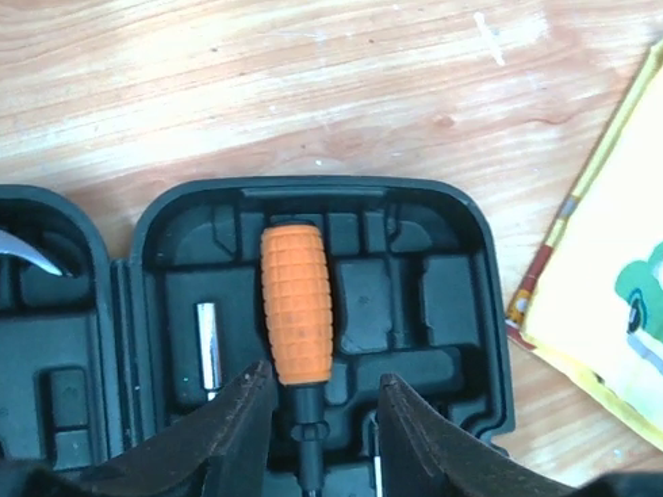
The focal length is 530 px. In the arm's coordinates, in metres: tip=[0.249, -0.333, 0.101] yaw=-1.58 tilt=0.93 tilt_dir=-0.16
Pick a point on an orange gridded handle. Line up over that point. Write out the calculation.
Orange gridded handle: pixel (298, 310)
Where the gripper would land: (295, 369)
Gap right in the image ~ 0.001 m
Gap up in the image ~ 0.022 m
Image right, in the arm's axes = (cos(yaw), sin(yaw)) = (cos(-1.58), sin(-1.58)) = (-0.009, -1.000)
Image up, in the arm's axes = (-sin(yaw), cos(yaw)) = (1.000, -0.009)
Move = gap right * image right + gap up * image up = 0.001 * (-0.009, -1.000) + 0.022 * (1.000, -0.009) = (0.022, -0.001) m
Goal = tip + move = (0.249, -0.333) + (0.022, -0.001) = (0.271, -0.334) m
Length of the move = sqrt(0.022**2 + (-0.001)**2) = 0.022 m
Lined up already (within 0.02 m)? 0.022 >= 0.02, so no
